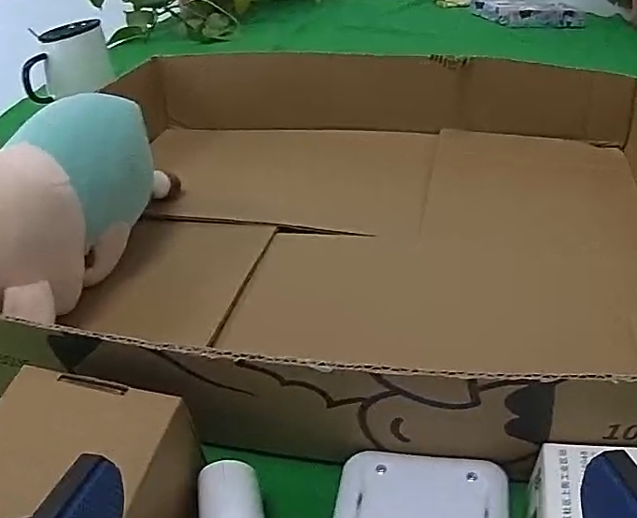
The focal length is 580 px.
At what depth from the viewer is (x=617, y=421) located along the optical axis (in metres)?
0.186

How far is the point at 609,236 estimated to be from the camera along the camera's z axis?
1.178 feet

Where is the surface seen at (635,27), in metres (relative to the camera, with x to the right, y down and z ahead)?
(0.632, -0.480, 0.970)

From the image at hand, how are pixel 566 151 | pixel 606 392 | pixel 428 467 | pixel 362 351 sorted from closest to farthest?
pixel 606 392
pixel 428 467
pixel 362 351
pixel 566 151

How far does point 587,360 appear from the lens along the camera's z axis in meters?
0.269

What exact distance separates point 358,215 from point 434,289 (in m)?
0.094

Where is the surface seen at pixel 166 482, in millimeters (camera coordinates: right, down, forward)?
(-54, 77, 187)

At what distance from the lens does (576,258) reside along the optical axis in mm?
339

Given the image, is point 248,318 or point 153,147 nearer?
point 248,318

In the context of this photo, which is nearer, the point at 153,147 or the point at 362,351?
the point at 362,351

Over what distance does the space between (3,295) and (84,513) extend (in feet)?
0.685

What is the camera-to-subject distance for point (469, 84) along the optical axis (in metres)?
0.470

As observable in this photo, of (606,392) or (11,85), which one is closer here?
(606,392)

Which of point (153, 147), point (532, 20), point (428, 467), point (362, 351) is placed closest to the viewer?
point (428, 467)

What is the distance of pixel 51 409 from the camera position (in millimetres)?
198

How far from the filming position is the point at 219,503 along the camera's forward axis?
7.59 inches

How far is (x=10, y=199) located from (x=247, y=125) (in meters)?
0.301

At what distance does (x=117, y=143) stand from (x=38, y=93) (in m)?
0.385

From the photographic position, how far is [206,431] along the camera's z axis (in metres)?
0.243

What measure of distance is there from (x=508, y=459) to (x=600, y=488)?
12.4 cm

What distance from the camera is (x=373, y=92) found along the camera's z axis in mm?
494

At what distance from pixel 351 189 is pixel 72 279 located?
0.215 m

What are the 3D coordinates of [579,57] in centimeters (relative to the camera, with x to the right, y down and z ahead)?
(38.4, -30.6, 75.9)
